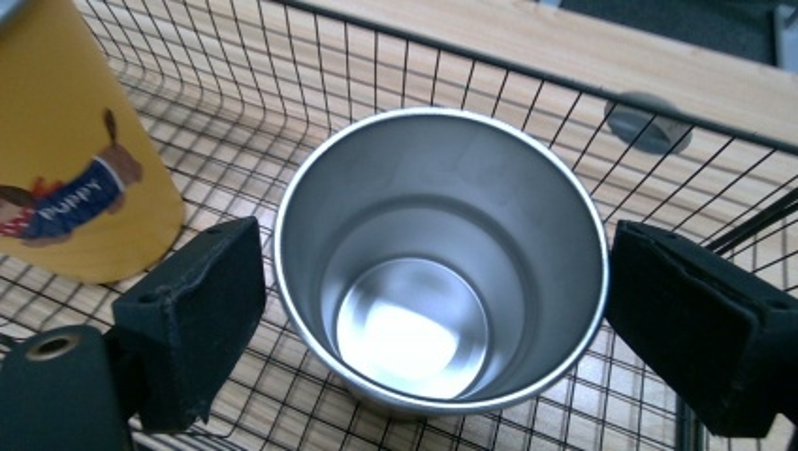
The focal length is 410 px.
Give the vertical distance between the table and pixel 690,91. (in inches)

0.0 inches

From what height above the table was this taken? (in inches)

6.6 inches

